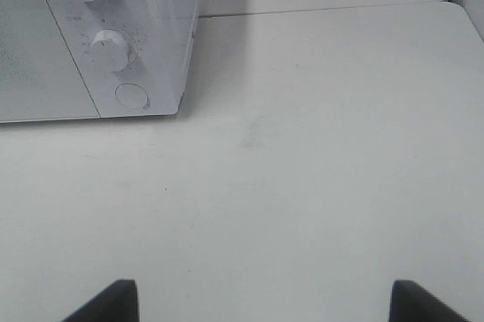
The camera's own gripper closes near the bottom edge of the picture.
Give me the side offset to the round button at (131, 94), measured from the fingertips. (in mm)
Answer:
left by 141
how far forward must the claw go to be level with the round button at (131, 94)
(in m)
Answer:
0.405
